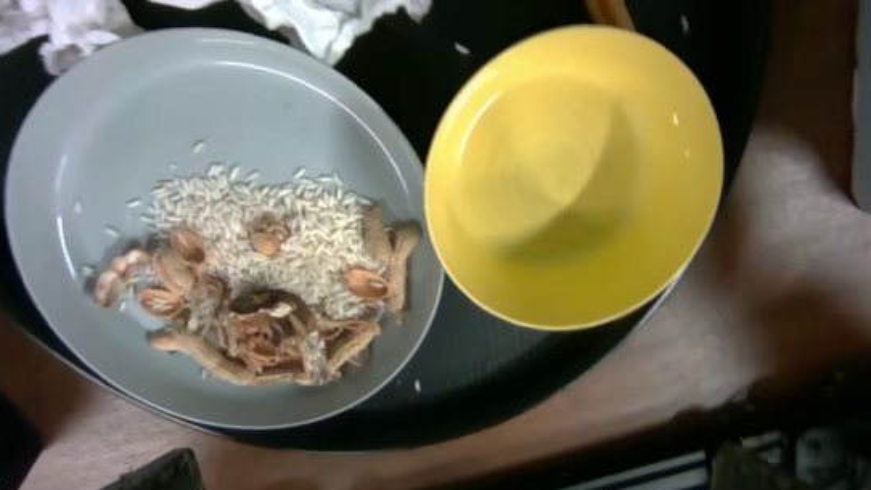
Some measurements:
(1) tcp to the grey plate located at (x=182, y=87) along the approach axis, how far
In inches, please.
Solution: It's 6.1 in.
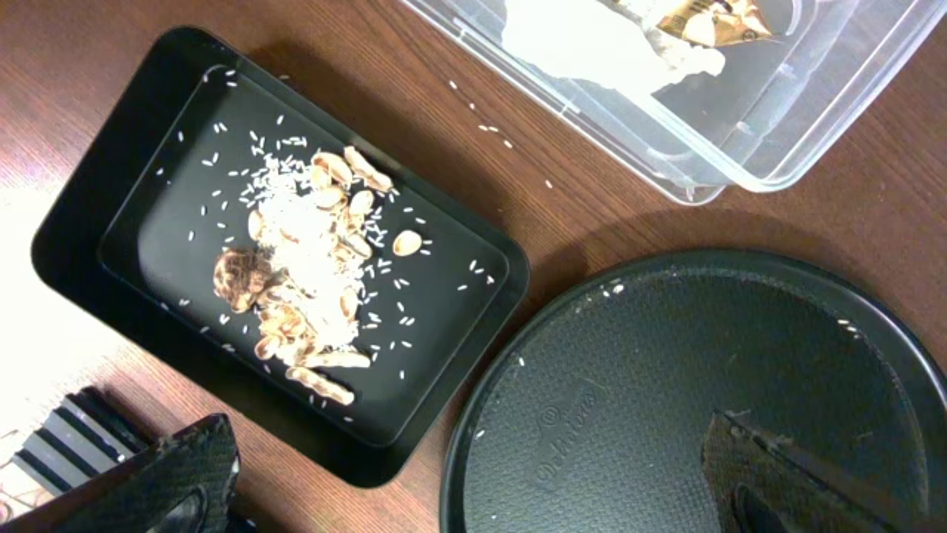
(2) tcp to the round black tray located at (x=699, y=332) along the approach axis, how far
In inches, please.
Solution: It's 8.3 in.
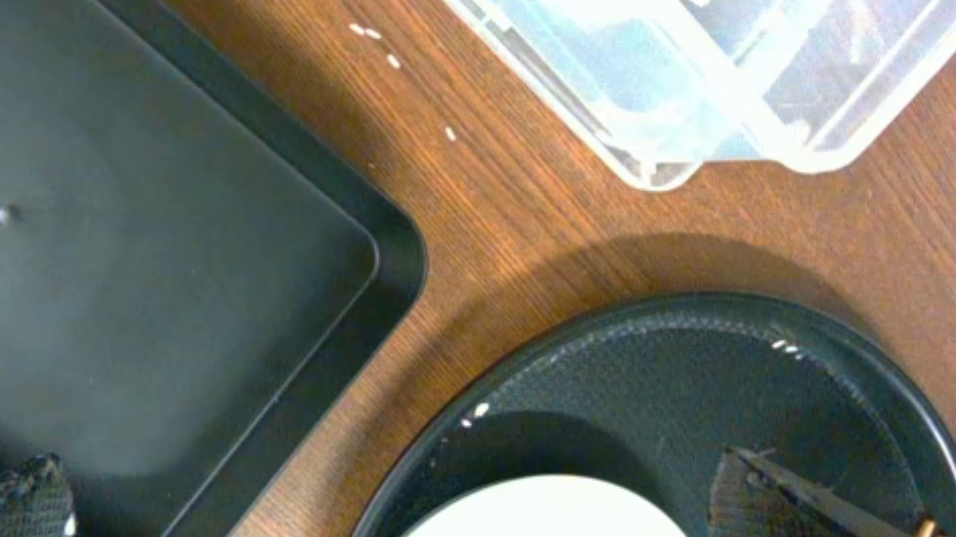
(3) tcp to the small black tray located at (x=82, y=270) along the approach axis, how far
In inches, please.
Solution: It's 6.0 in.
